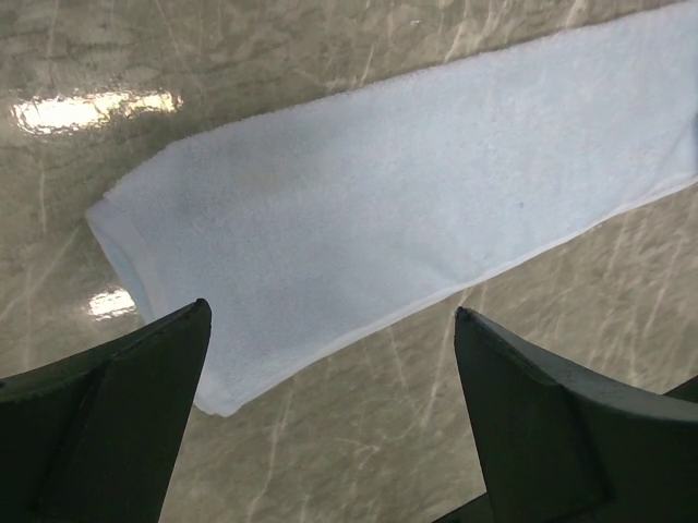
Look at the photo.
Looking through the camera, the spot at 560,131 is about 13.1 inches away.
Measured from the camera, the spot at 335,57 is 10.0 inches away.
The spot at 696,205 is at a depth of 17.7 inches.
The distance between the camera and the spot at 557,499 comes out to 3.0 inches.
Between the spot at 145,93 and the spot at 362,141, the lens is nearest to the spot at 145,93.
In camera coordinates, the spot at 227,55 has a depth of 9.0 inches.
